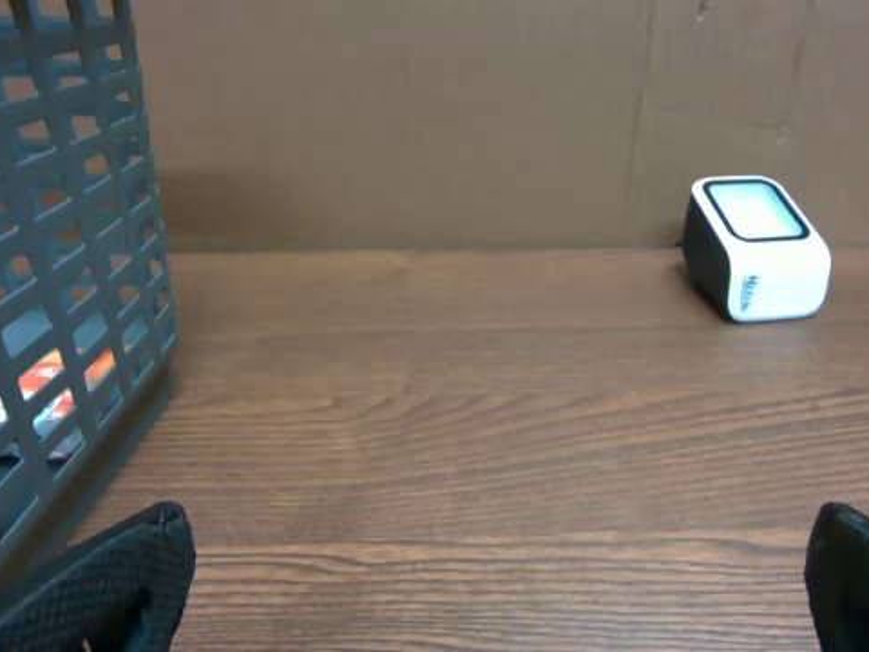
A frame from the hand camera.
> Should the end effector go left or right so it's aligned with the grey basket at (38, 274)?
left
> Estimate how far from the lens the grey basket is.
0.238 meters
